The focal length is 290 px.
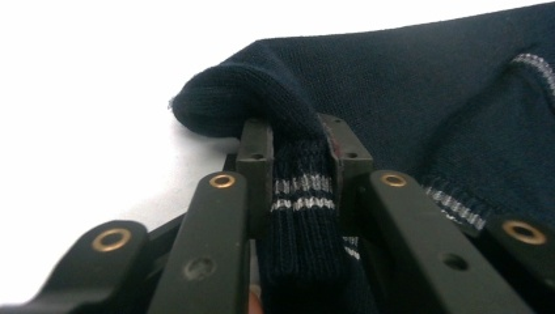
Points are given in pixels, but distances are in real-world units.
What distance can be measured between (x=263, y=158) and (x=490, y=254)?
0.06 metres

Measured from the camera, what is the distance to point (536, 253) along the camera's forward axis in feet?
0.18

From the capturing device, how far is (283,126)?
9.9cm

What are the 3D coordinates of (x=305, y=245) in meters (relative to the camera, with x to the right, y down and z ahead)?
(0.008, 0.025, 0.080)

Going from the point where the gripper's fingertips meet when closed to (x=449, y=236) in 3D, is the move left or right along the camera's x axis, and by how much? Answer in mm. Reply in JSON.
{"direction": "right", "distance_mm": 29}

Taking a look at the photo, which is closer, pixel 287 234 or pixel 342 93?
pixel 287 234

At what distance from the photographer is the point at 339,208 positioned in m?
0.08

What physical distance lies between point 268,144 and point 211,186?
0.97 inches

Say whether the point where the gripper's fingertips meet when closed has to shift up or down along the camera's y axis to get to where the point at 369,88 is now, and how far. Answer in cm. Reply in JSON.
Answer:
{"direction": "up", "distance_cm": 3.1}

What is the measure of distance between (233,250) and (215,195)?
19 mm

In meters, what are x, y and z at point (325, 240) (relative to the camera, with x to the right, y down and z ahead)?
(0.013, 0.023, 0.080)

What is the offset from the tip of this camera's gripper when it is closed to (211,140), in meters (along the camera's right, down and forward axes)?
(-0.035, -0.003, 0.023)

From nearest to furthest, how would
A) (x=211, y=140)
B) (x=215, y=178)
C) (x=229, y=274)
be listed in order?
(x=229, y=274), (x=215, y=178), (x=211, y=140)

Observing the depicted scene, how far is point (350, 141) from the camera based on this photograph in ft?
0.30

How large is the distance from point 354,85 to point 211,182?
99 millimetres

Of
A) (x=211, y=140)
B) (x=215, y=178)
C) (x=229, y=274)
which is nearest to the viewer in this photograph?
(x=229, y=274)

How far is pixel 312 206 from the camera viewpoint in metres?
0.08

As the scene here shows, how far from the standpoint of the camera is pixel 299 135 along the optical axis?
3.84 inches

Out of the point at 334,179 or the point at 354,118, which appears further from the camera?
the point at 354,118

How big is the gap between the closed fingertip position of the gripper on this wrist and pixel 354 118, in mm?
49

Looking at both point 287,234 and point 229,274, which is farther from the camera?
point 287,234

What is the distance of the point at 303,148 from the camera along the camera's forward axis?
9.5 centimetres

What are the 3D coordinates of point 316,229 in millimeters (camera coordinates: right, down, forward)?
(11, 21, 81)

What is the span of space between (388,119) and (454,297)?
0.12 m

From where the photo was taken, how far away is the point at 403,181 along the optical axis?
0.247 feet

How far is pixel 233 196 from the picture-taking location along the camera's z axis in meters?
0.07

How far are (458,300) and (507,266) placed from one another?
21 mm
